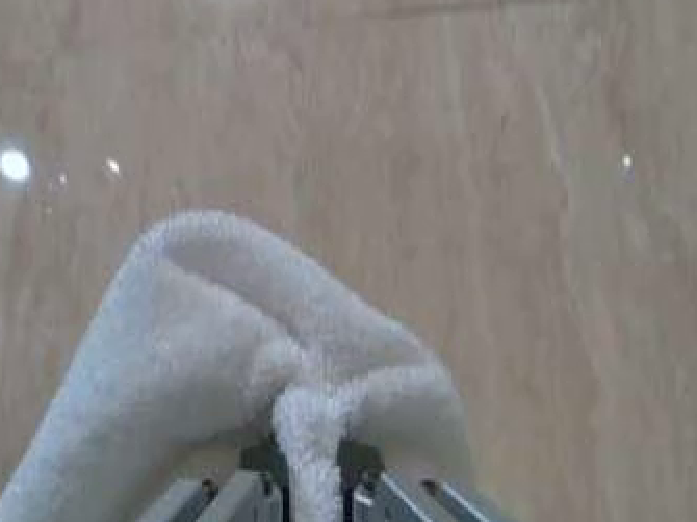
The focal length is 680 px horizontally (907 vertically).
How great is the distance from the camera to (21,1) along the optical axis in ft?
1.379

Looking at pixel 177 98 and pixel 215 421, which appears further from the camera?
pixel 177 98

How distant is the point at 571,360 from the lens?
33.2cm

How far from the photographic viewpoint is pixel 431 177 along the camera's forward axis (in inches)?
14.50

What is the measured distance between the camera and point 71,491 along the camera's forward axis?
201 millimetres

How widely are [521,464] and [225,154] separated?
195 mm

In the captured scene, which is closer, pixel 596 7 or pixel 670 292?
pixel 670 292

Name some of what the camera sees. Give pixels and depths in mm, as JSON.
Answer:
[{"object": "towel", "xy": [167, 358], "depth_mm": 213}]

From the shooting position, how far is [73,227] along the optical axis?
358 mm

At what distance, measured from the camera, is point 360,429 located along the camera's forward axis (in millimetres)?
212

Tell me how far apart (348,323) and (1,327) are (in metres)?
0.213

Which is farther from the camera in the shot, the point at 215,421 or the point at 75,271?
the point at 75,271

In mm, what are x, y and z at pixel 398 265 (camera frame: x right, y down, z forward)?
(24, 1, 350)

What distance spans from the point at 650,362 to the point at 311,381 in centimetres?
18.9

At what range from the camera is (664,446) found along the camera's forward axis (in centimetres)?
31.7

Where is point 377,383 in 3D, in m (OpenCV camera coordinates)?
(0.008, 0.029, 0.220)

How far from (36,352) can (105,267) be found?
4.8 centimetres

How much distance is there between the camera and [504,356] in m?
0.333
